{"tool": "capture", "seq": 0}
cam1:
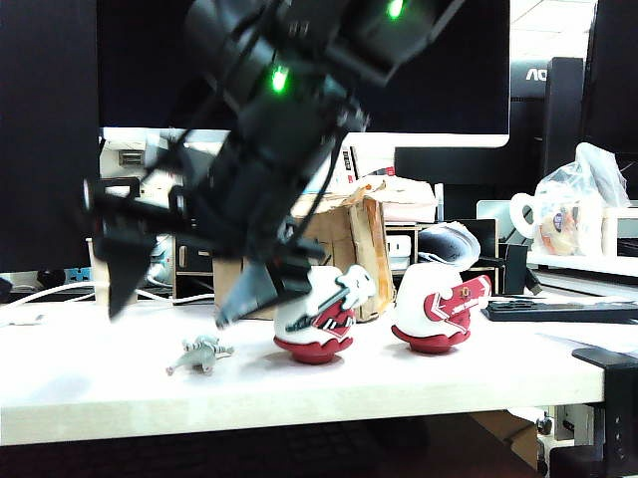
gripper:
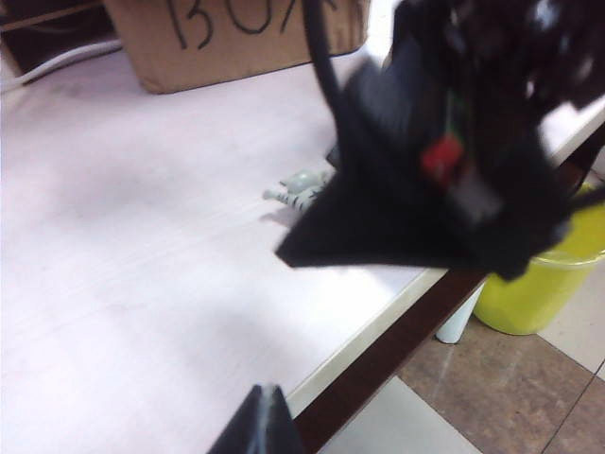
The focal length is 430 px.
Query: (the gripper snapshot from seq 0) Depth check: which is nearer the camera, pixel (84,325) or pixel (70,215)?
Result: pixel (84,325)
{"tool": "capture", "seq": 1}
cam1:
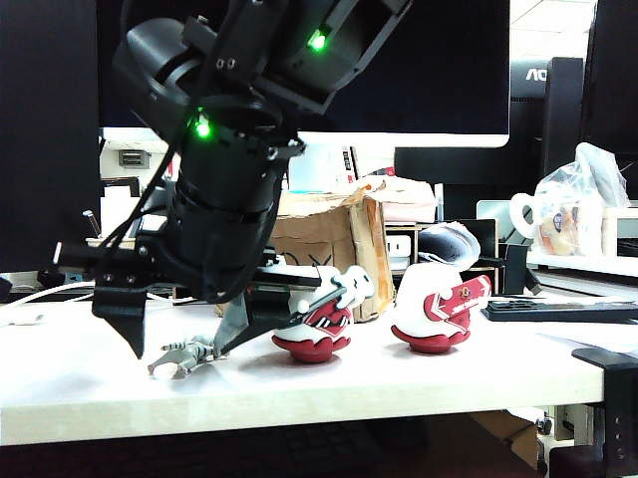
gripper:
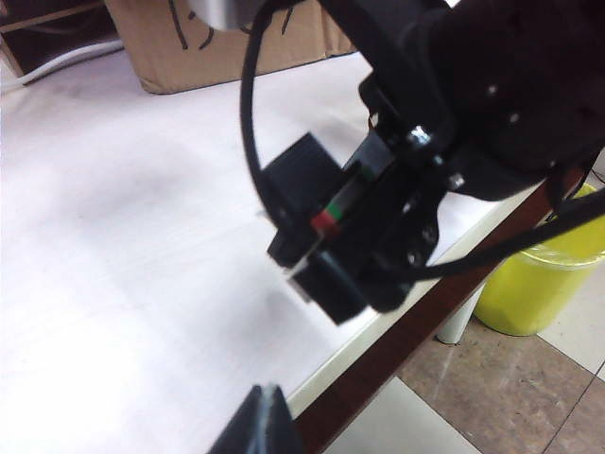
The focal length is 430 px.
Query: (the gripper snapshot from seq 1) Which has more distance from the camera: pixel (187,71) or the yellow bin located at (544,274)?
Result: yellow bin located at (544,274)
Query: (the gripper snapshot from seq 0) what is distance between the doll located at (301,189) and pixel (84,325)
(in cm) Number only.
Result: 12.3
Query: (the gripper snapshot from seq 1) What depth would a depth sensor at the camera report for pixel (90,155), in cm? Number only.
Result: 28.6
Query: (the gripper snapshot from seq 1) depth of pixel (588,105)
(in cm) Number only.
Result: 10.5
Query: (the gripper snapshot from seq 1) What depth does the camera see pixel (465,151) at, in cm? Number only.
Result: 12.7
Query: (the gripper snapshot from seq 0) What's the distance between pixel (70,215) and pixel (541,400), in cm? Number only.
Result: 97.2
